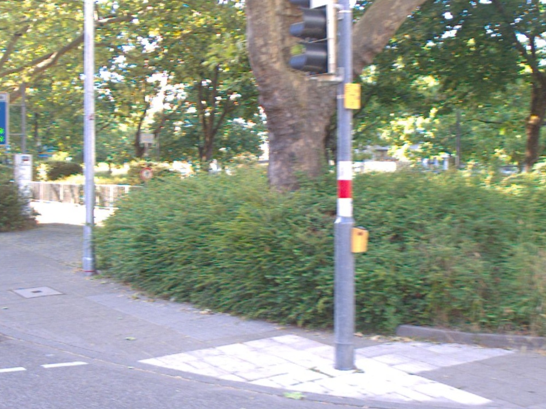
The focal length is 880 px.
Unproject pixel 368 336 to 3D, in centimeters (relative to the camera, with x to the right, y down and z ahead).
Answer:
(92, 120, 848)

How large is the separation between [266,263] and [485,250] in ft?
7.56

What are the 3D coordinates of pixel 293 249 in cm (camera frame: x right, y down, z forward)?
(21, 43, 899)

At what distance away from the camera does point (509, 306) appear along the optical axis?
8221 mm

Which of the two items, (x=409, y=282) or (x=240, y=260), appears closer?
(x=409, y=282)

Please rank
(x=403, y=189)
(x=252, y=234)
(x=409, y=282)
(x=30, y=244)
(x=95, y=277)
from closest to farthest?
(x=409, y=282), (x=252, y=234), (x=403, y=189), (x=95, y=277), (x=30, y=244)

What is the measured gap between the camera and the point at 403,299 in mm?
8594

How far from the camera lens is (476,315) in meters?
8.33

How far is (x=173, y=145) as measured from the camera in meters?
62.3

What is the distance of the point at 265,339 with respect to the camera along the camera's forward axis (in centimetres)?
850

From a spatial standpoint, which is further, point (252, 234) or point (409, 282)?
point (252, 234)

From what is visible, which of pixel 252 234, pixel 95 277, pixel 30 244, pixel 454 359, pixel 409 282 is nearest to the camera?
pixel 454 359

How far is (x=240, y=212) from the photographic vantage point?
1012 cm

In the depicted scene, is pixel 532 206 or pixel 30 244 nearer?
pixel 532 206

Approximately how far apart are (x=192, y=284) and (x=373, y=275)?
279 centimetres

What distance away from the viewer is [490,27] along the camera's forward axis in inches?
804

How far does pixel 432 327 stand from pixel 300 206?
6.51ft

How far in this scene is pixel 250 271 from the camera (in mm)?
9385

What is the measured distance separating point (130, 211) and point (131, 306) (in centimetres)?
255

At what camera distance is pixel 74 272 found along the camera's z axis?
13.9 m

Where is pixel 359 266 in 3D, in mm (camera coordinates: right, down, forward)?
(723, 498, 7359)

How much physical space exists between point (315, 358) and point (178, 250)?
3.56 m

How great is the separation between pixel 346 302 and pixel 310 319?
5.71ft
